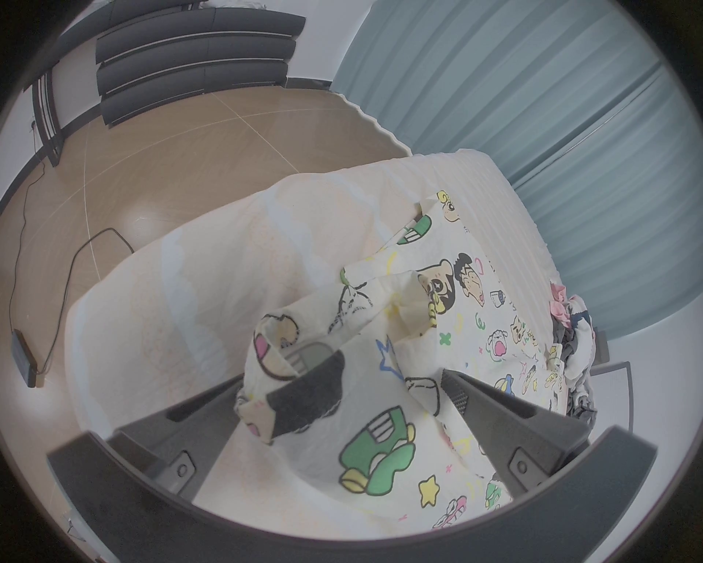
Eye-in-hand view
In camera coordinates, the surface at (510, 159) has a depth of 868 millimeters.
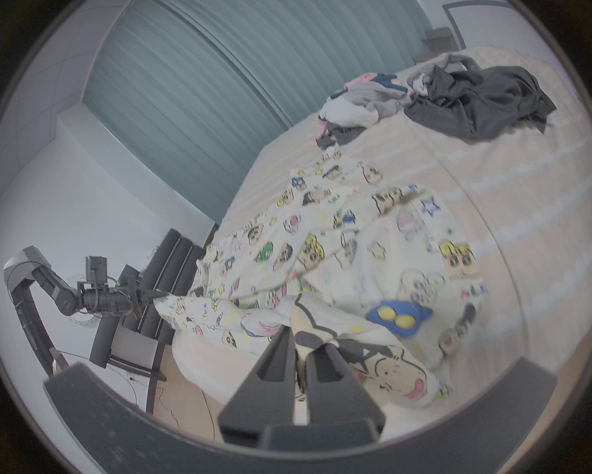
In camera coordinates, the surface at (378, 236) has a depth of 180 millimeters.
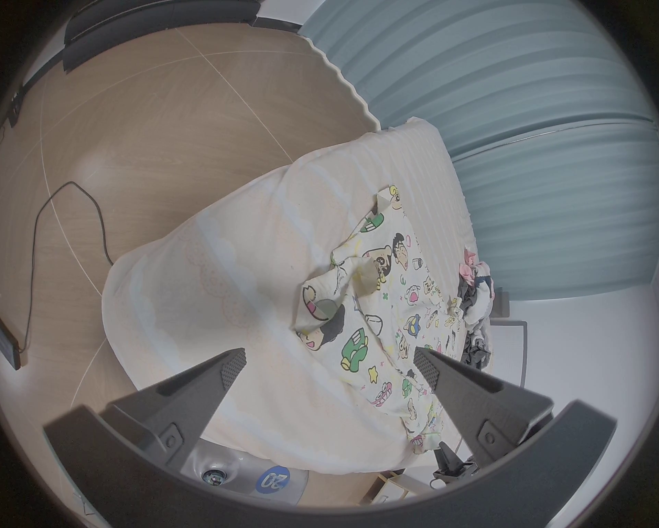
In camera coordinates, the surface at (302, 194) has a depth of 186 millimeters.
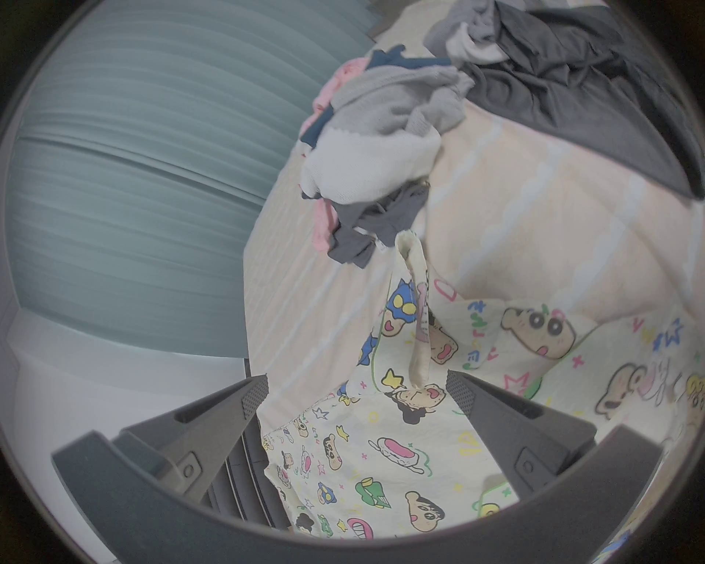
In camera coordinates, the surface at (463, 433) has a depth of 107 millimeters.
